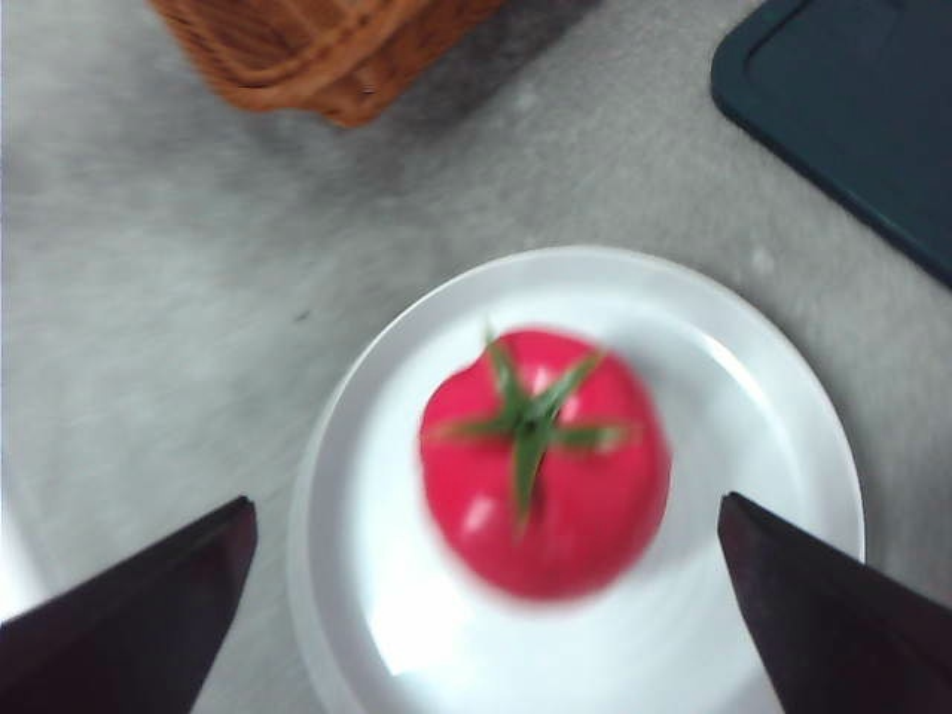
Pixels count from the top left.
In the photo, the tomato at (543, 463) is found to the right of the gripper.
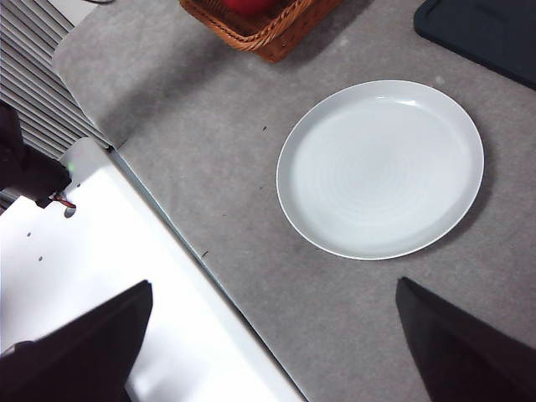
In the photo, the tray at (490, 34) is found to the right of the gripper.
